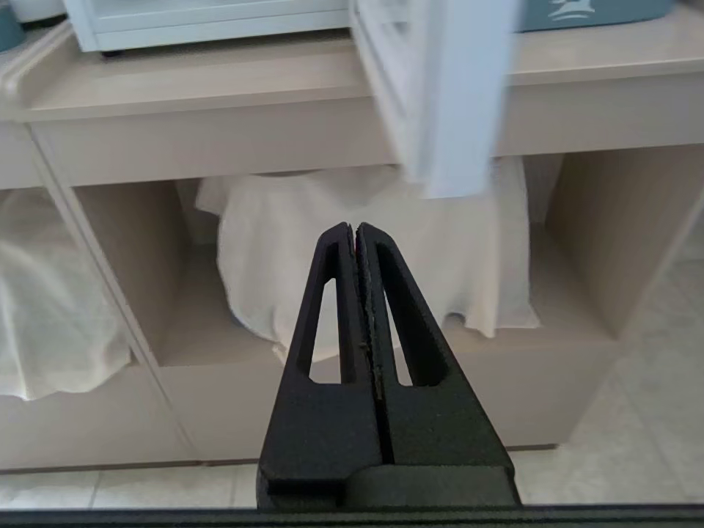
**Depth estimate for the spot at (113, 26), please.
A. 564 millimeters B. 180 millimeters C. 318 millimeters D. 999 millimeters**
A

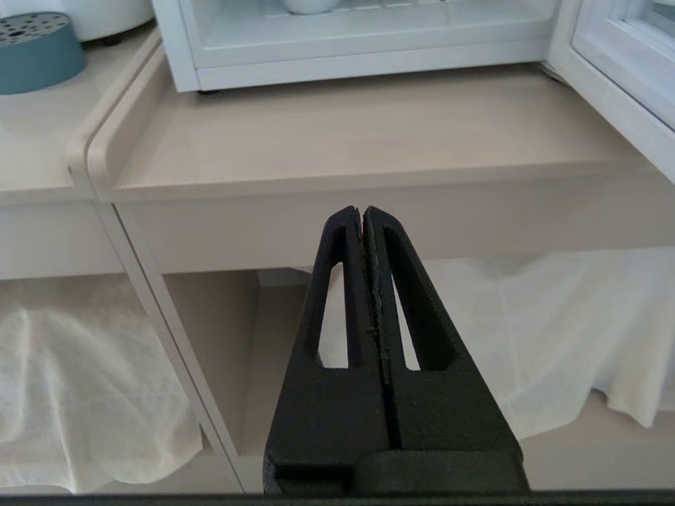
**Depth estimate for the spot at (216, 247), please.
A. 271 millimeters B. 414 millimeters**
B

